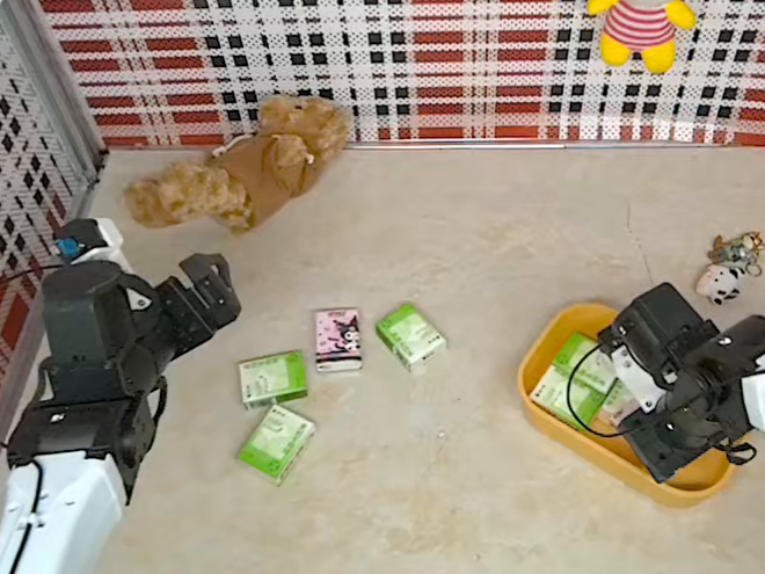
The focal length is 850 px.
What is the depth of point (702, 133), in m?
1.274
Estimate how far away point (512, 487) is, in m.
0.914
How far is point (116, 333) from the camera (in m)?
0.634
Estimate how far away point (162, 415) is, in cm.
71.0
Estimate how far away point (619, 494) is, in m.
0.916
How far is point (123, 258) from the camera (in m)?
0.733
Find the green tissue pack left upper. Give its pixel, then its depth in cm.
(276, 377), 97.3 cm
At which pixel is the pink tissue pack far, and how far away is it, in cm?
(337, 333), 101.3 cm
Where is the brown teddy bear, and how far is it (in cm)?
(294, 139), 106.9 cm
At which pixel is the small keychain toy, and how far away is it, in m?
(719, 280), 1.069 m
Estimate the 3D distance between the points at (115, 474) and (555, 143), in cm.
87.1
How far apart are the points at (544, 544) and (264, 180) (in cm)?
55.7
